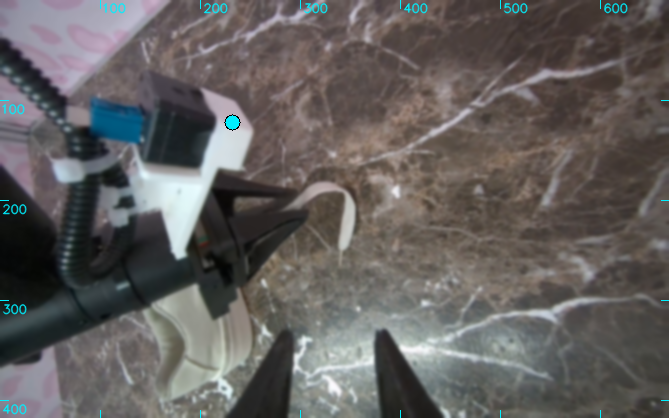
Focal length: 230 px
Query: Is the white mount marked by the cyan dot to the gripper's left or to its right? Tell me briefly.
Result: The white mount marked by the cyan dot? left.
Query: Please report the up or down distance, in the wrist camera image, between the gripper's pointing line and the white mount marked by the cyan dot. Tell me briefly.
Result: Offset is 0.072 m up.
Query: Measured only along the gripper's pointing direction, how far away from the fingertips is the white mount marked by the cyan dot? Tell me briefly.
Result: It's 0.055 m.
